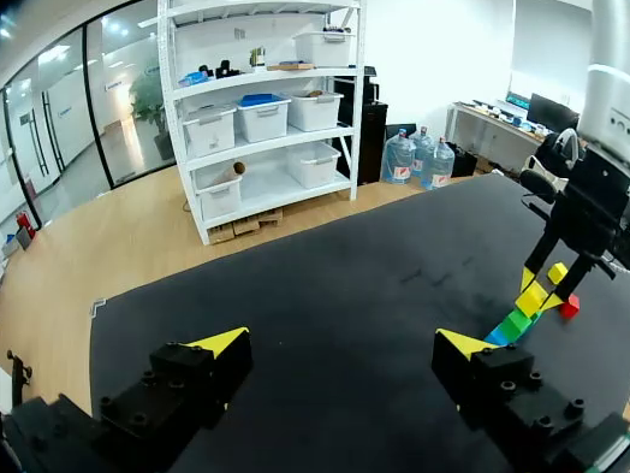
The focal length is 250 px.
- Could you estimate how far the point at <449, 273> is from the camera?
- It's roughly 37.1 cm from the lens.
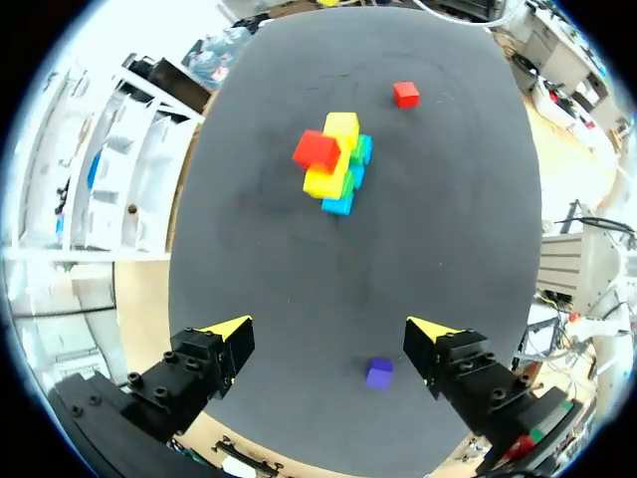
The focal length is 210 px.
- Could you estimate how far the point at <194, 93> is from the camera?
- It's roughly 114.9 cm from the lens.
